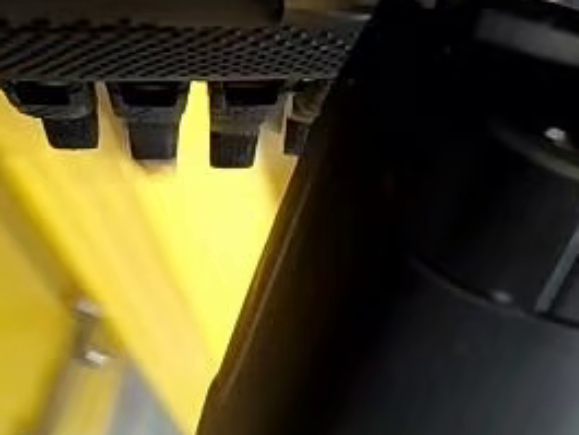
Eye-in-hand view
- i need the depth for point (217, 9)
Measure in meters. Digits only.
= 0.062
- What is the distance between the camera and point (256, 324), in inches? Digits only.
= 2.8
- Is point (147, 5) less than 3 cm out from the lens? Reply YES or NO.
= NO
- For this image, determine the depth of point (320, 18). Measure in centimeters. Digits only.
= 6.6
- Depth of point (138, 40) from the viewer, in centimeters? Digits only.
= 7.6
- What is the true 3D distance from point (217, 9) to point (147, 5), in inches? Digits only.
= 0.3
